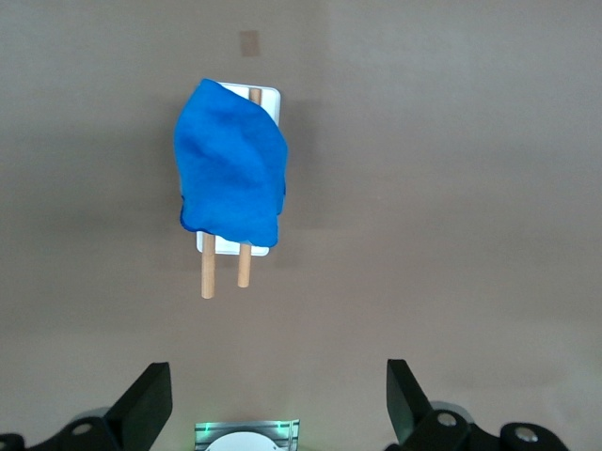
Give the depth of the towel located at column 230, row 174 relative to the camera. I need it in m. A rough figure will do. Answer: The towel located at column 230, row 174 sits about 0.36 m away.
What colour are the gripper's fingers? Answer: Black.
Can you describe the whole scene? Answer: A bright blue cloth is draped over a white item and some wooden rods on a plain beige-grey surface. The dark fingers of a gripper show at the bottom left and right, with a partly visible device with green lights between them.
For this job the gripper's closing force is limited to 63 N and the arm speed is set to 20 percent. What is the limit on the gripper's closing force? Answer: The gripper's closing force is limited to 63 N.
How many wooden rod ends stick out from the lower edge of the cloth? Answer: Two wooden rod ends stick out from the lower edge of the cloth.
